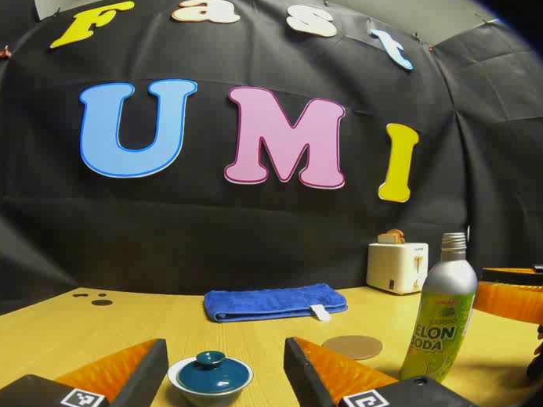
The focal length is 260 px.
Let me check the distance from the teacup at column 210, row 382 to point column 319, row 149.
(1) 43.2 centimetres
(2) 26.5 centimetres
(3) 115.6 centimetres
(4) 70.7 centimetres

4

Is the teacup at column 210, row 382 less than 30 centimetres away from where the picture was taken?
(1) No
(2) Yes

2

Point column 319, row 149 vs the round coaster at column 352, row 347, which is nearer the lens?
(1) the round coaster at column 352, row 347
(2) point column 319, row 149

1

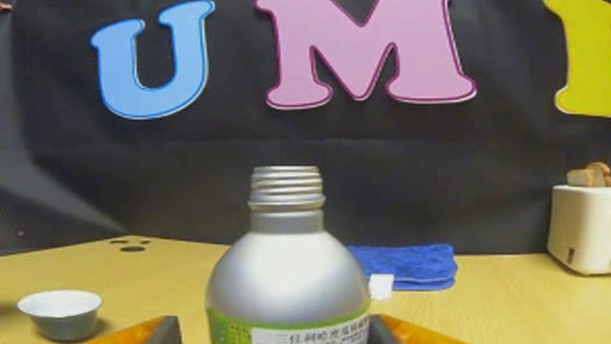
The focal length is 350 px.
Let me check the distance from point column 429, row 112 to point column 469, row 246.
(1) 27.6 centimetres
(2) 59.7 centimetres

1

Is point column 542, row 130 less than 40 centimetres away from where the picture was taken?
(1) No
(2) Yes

1

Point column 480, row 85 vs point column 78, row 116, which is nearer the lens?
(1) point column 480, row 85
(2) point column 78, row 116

1

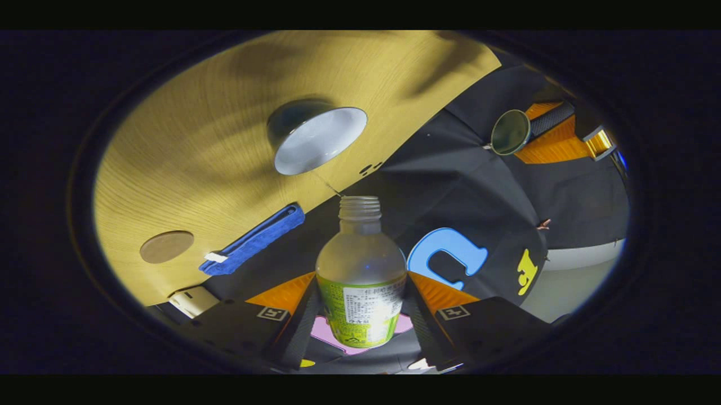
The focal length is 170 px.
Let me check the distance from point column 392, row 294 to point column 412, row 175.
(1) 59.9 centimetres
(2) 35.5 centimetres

1

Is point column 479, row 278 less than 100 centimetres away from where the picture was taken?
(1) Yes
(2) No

1

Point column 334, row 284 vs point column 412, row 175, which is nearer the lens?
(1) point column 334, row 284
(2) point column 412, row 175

1

